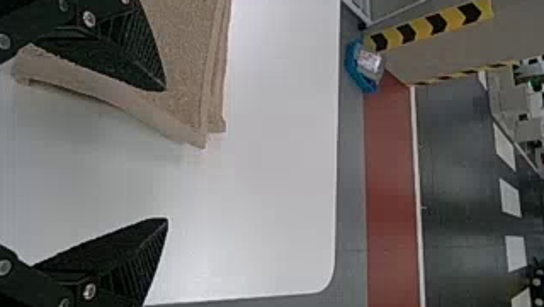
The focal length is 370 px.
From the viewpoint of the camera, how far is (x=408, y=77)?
2.855 metres

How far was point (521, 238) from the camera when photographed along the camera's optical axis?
681.7 centimetres

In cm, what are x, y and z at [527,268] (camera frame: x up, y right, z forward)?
(-238.2, 525.7, 713.7)

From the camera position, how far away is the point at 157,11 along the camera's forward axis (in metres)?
0.319

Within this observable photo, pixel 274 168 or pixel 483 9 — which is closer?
pixel 274 168

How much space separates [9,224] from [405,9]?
2.452 m

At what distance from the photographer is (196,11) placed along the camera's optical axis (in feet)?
1.146

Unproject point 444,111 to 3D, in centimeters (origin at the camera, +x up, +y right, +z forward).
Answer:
(46.2, 187.3, 385.9)

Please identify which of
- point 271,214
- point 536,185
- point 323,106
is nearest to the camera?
point 271,214

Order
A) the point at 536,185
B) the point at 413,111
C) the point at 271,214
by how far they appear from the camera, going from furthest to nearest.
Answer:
the point at 536,185, the point at 413,111, the point at 271,214

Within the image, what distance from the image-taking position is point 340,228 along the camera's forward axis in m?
2.013

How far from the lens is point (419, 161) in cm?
306.0

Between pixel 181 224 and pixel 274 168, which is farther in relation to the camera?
pixel 274 168

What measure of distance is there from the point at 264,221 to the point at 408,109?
2.905 m

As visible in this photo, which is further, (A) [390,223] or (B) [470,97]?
(B) [470,97]

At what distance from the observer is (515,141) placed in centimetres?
739.0

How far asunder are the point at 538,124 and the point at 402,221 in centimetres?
642.9

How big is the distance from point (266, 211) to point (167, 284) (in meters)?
0.131

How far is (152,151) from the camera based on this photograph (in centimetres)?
31.1

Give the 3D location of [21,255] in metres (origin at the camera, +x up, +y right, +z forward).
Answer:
(-0.063, -0.153, 0.238)

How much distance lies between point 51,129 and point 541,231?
11.956m

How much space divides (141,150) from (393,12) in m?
2.387

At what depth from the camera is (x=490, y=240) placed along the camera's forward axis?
4.816m
